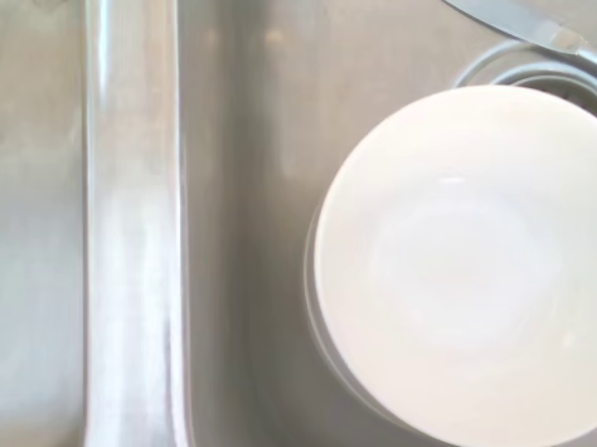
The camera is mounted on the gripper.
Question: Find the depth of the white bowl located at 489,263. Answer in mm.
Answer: 332

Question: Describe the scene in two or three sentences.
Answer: The view looks down into a metal sink with a raised divider running along the left side. Stacked round dishware, with a bowl on top, sits on the right and partly covers the drain. A knife-like utensil lies near the top right corner.

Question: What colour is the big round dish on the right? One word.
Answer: White

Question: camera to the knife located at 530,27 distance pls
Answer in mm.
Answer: 436

